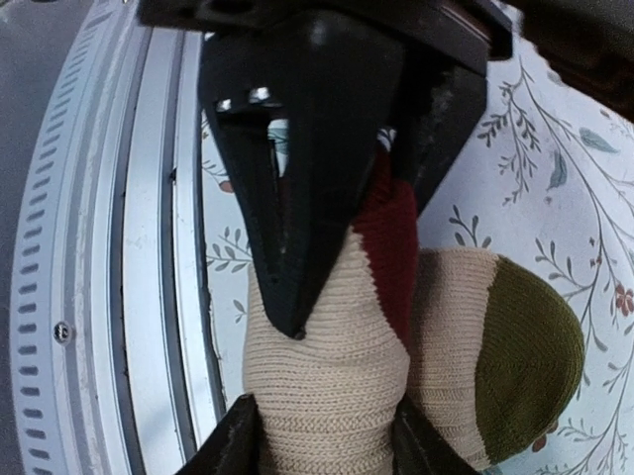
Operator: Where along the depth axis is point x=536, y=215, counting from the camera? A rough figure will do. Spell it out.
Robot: Five inches
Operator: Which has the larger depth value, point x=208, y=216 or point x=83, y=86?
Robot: Point x=83, y=86
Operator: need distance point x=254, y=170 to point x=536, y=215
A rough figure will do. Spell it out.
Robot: Five inches
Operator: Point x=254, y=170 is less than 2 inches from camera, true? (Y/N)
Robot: N
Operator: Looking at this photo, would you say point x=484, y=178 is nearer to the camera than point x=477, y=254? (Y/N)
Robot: N
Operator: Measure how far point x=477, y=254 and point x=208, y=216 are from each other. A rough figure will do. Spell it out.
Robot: Four inches
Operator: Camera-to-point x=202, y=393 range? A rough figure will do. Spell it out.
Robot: Five inches
